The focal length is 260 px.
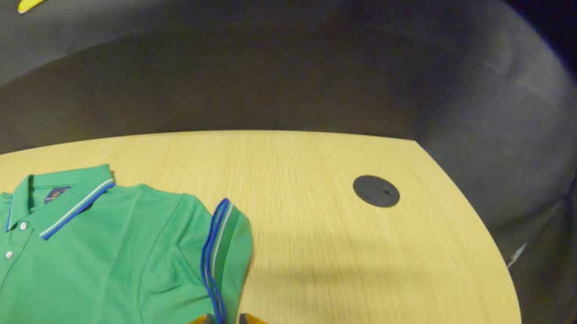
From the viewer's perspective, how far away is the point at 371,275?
161 millimetres

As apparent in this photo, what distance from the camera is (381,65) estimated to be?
29.5 centimetres

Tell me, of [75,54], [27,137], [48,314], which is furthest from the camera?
[27,137]

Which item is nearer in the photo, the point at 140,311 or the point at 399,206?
the point at 140,311

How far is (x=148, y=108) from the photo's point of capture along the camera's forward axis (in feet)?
1.02

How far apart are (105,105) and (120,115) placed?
0.105 ft

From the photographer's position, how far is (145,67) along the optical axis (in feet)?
0.87

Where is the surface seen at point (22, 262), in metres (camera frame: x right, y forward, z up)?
(-0.227, 0.104, -0.087)

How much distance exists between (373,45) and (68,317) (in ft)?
1.40

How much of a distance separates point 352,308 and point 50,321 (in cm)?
21.3

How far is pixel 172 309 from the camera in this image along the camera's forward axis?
0.12 metres

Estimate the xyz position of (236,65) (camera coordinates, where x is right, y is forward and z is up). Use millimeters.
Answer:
(-56, 286, 137)

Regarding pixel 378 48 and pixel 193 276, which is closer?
pixel 193 276

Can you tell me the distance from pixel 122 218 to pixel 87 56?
0.26 metres

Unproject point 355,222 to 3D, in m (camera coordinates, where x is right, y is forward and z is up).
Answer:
(0.061, 0.210, -0.057)

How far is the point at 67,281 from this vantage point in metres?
0.11

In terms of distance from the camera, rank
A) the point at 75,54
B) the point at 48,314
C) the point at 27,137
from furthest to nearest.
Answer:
the point at 27,137, the point at 75,54, the point at 48,314

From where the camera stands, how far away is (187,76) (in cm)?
28.6

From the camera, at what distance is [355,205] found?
23.0 cm

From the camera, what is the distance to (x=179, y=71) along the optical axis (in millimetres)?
280

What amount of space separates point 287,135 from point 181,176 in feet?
0.53

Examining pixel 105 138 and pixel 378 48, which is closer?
pixel 378 48

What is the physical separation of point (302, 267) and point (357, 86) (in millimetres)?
268
